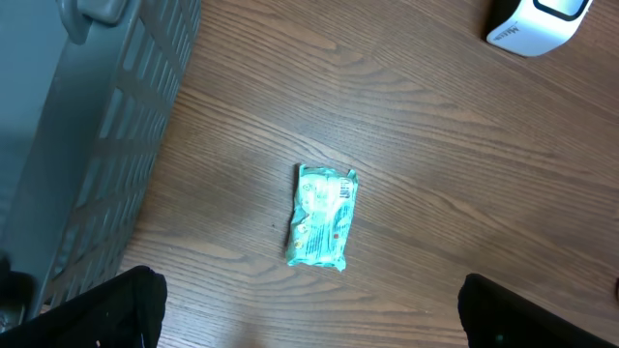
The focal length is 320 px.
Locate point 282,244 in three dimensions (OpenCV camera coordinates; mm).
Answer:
(-35, 86, 392)

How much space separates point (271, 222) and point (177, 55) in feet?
0.70

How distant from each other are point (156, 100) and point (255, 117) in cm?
14.9

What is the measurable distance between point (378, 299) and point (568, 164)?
35.3cm

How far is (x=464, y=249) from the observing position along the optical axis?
44.4 cm

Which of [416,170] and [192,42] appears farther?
[416,170]

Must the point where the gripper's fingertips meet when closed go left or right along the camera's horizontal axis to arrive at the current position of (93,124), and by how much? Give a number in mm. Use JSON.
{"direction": "left", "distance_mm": 93}

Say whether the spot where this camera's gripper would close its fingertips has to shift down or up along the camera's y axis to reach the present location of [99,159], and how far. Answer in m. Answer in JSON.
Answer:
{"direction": "up", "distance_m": 0.041}

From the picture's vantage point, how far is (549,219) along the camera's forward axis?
0.47 m

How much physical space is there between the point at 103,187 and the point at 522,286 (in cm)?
54.9

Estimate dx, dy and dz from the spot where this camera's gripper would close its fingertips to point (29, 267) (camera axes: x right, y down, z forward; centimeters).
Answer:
(-11.9, 0.6, 3.8)

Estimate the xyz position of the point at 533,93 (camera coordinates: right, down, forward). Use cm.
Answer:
(32.3, -11.9, 45.1)

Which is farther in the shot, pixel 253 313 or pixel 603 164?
pixel 603 164

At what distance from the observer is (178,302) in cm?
37.2

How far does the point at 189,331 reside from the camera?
37.6cm

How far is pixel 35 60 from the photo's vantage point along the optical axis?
0.32 metres

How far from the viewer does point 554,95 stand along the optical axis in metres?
0.46

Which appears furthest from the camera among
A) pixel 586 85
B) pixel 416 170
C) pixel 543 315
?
pixel 586 85

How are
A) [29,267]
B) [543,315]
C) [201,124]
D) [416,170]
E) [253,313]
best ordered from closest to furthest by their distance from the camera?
[543,315]
[29,267]
[201,124]
[253,313]
[416,170]

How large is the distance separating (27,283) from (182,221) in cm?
23.6

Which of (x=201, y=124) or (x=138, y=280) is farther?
(x=201, y=124)

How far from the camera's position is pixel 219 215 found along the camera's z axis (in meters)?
0.38

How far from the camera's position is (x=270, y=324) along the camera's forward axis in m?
0.40

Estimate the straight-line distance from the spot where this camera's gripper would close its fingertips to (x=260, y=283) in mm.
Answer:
317

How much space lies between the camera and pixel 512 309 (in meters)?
0.07

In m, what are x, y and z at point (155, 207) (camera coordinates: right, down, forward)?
(-0.179, 0.037, 0.360)

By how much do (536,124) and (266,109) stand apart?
0.39m
